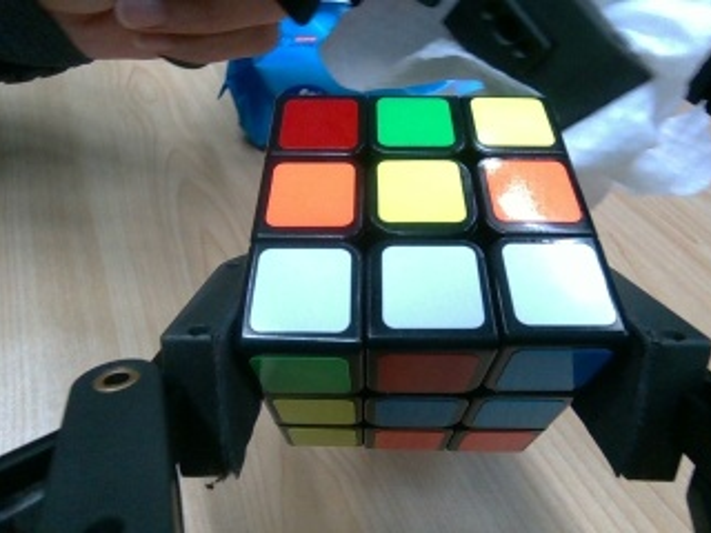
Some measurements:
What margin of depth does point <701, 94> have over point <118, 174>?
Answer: Point <701, 94> is 1074 mm farther back.
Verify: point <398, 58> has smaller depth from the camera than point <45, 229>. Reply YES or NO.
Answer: YES
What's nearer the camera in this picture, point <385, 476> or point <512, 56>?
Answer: point <512, 56>
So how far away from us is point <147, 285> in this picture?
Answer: 206 mm or so.
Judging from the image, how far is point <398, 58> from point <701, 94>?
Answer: ~1596 mm
